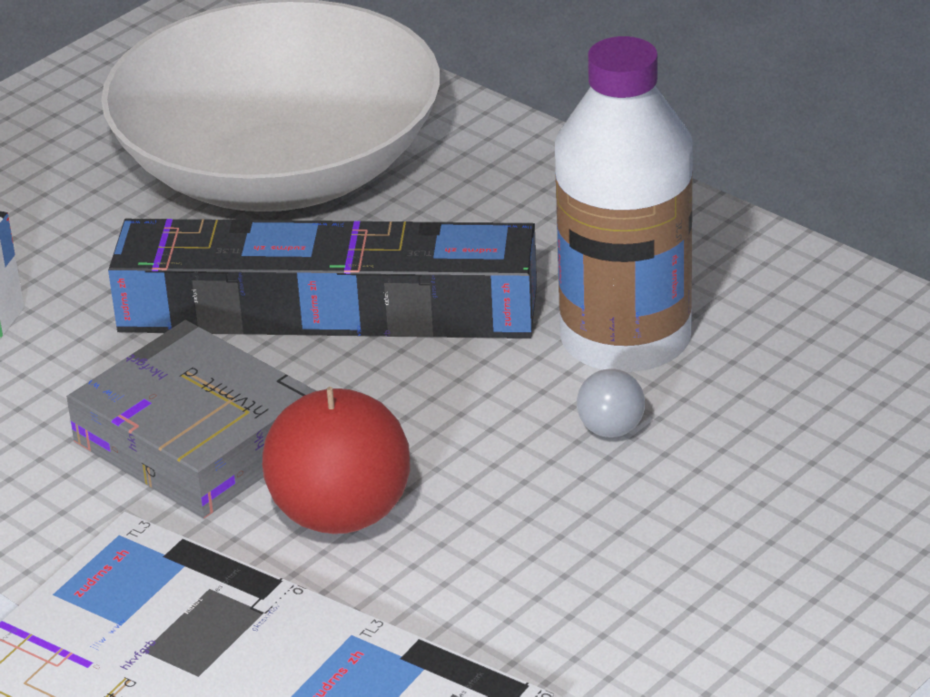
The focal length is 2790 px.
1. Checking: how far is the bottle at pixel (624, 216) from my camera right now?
Somewhere near 1.22 m.
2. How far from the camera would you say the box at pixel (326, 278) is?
1.29 m.
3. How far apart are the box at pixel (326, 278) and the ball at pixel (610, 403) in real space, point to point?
About 0.16 m, straight-line.
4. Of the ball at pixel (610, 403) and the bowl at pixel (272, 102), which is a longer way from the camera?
The bowl sits farther back.
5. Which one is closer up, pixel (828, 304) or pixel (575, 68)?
Pixel (828, 304), I think.
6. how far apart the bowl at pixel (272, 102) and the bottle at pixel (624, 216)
Just about 0.30 m.
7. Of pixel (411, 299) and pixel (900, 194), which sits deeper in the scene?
The farther one is pixel (900, 194).
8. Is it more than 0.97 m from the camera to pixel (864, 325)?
yes
